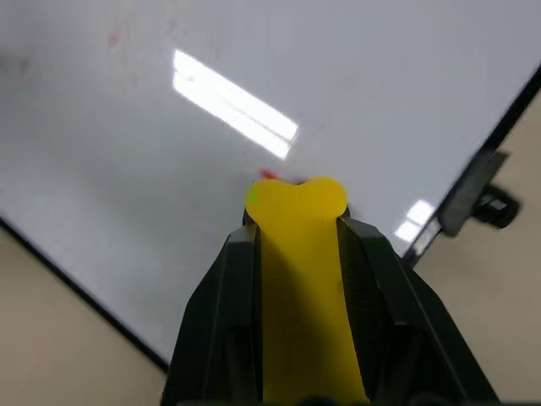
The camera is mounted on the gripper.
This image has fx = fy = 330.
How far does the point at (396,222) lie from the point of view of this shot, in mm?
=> 125
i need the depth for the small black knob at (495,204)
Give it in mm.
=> 124
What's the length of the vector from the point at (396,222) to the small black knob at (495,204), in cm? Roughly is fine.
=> 4
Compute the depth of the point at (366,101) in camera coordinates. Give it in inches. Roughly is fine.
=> 5
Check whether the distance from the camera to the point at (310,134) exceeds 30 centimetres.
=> no
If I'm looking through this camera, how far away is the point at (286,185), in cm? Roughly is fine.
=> 10
